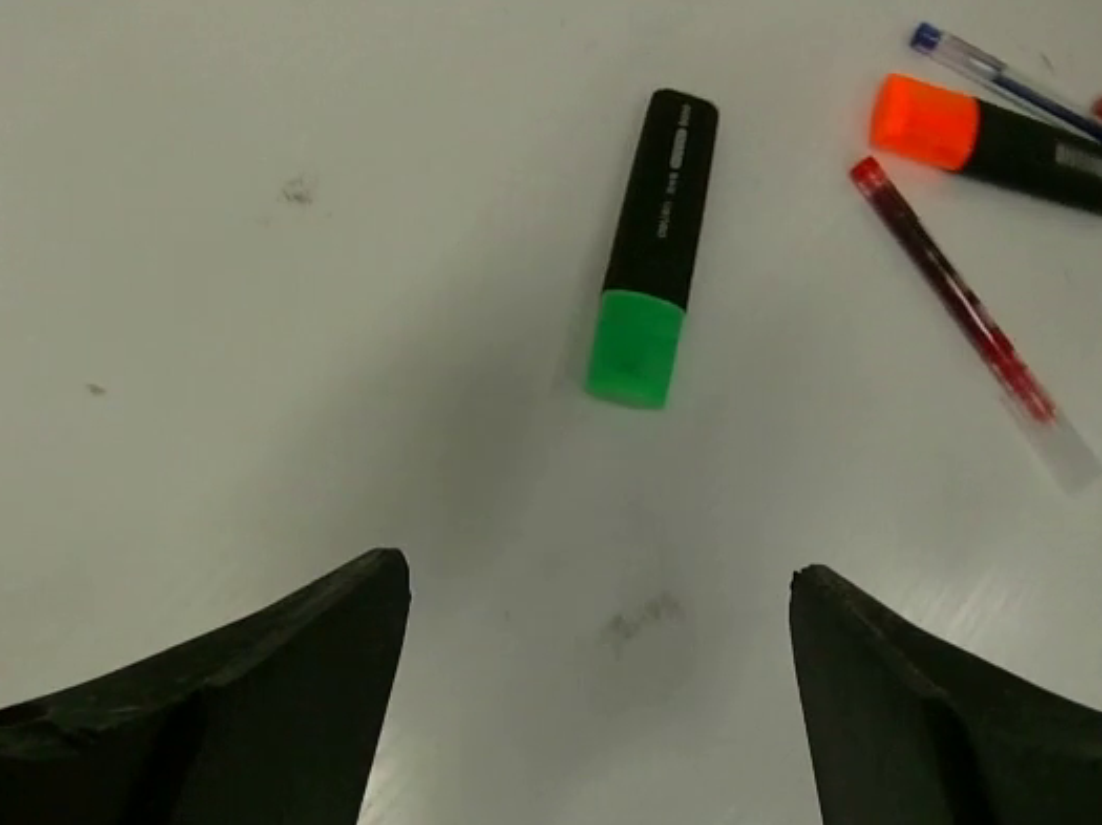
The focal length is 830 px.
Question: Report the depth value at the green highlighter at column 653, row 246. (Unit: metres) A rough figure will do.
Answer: 0.26 metres

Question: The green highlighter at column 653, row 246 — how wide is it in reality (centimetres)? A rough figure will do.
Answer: 3 centimetres

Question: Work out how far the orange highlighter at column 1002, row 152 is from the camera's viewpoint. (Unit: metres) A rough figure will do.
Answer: 0.29 metres

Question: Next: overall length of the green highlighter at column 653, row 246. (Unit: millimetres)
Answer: 104 millimetres

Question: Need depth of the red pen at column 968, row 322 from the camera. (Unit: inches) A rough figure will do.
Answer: 11 inches

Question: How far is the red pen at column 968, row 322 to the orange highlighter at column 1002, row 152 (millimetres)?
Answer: 61 millimetres

